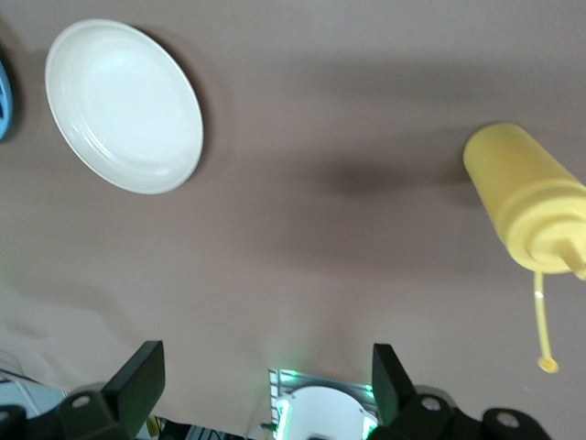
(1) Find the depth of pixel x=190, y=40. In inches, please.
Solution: approximately 14.9 inches
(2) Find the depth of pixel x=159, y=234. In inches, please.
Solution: approximately 20.9 inches
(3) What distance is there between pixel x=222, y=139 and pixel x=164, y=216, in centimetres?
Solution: approximately 15.9 centimetres
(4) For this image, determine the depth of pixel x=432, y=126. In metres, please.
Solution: approximately 0.371 metres
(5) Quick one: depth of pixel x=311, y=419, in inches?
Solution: approximately 22.8 inches
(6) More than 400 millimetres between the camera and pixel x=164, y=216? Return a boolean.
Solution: true
